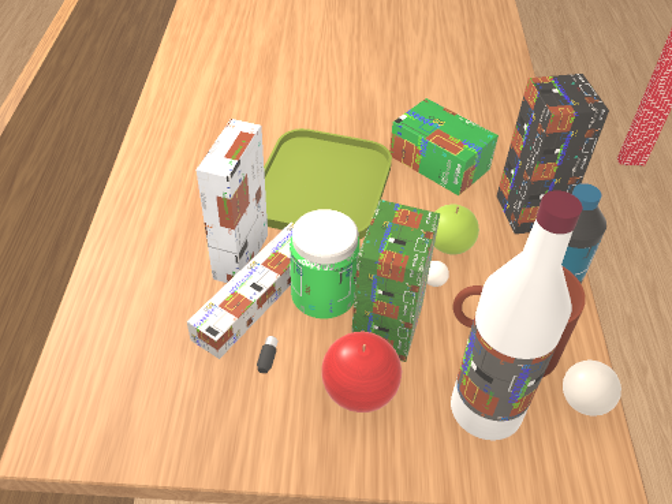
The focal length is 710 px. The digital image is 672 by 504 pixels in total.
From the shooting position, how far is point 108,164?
1.22m

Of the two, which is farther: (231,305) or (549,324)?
(231,305)

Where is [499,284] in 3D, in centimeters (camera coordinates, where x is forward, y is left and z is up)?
(60.1, -13.8, -2.8)

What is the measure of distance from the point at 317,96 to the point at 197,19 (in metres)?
0.32

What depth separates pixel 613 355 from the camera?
1.79m

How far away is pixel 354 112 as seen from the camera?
3.590 ft

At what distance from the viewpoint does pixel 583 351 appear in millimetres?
809

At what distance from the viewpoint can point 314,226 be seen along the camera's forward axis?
0.77 meters

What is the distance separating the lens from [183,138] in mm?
1041

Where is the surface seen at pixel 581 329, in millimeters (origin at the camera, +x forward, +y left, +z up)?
(830, -285, -90)

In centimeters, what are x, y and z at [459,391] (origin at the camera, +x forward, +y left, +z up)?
(71.8, -12.4, -14.0)

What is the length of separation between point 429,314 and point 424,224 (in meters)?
0.16

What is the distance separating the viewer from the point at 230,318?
77.8 cm

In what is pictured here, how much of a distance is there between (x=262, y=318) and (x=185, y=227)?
0.18m

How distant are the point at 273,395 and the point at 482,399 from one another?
22.1 cm

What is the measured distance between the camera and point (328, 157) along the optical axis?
101.6 cm

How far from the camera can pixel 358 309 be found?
2.454 ft

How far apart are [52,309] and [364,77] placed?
60.7 centimetres

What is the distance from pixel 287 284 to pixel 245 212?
0.11 meters
